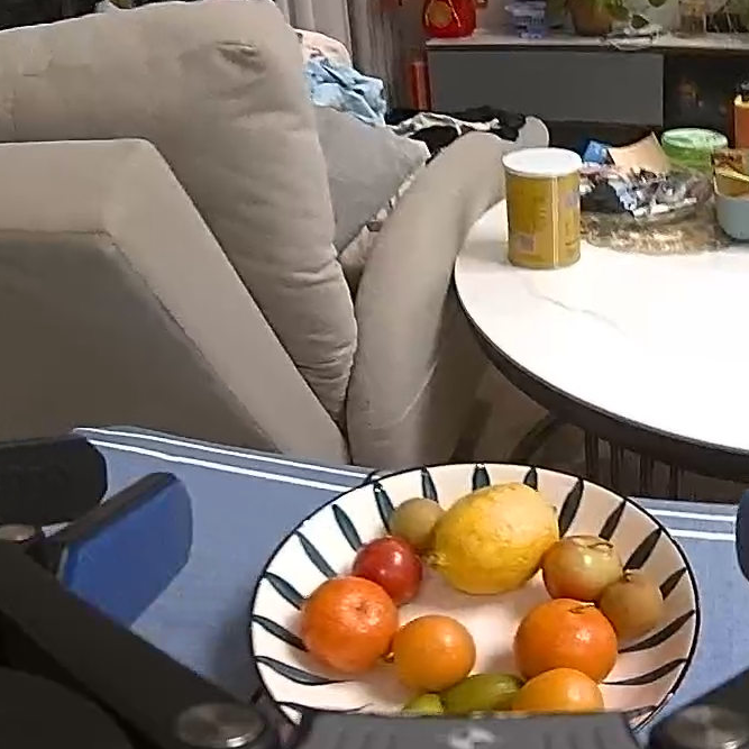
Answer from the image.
Where in the image can you see a yellow tin?
Answer: (542, 208)
Where in the image can you see the blue striped cloth?
Answer: (209, 606)
